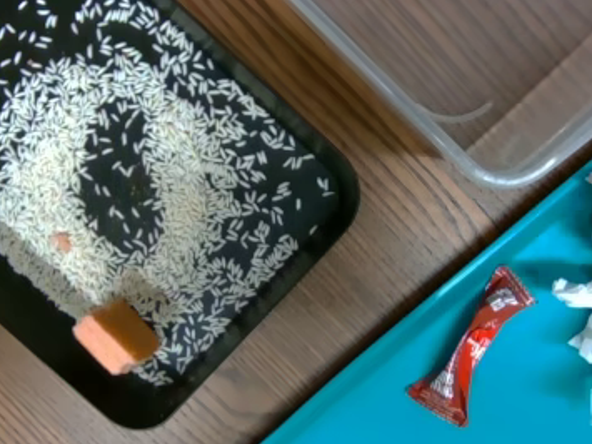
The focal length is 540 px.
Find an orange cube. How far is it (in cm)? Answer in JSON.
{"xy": [114, 333], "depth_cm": 28.9}
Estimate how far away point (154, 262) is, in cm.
31.3
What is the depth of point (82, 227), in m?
0.314
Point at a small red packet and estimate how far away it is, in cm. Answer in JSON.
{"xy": [441, 394], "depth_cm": 29.0}
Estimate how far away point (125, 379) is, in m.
0.328
